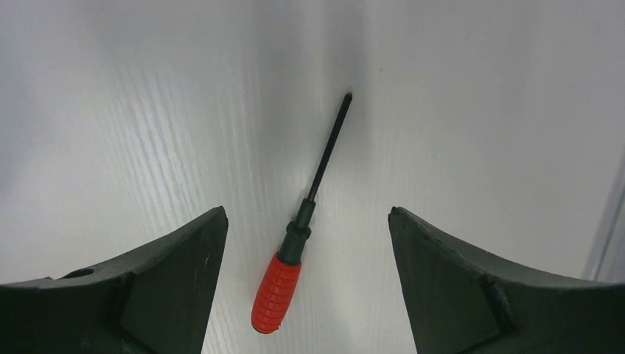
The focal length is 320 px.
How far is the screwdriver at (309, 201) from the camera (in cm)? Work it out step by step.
True span ≈ 16.7 cm
Edge pixels: (260, 332), (350, 92)
Span in the image = √((350 − 260)² + (332 − 92)²) = 256 px
Distance from the camera = focal length × true span / span in the image = 320 × 16.7 / 256 = 20.9 cm
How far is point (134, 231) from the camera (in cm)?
19.8
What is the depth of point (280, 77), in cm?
17.6
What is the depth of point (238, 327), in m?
0.24
